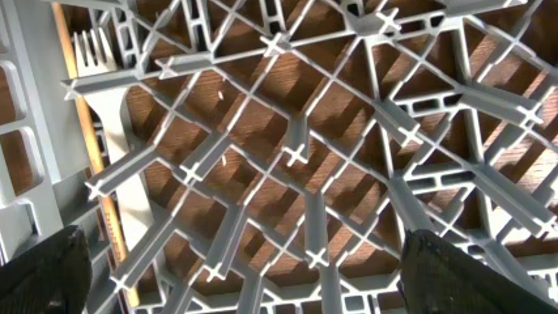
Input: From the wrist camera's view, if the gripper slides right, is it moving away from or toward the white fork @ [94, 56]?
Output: Away from.
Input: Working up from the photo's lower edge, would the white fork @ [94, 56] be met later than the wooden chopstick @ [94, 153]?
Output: Yes.
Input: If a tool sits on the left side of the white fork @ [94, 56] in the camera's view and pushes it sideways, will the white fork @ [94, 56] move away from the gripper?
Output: No.
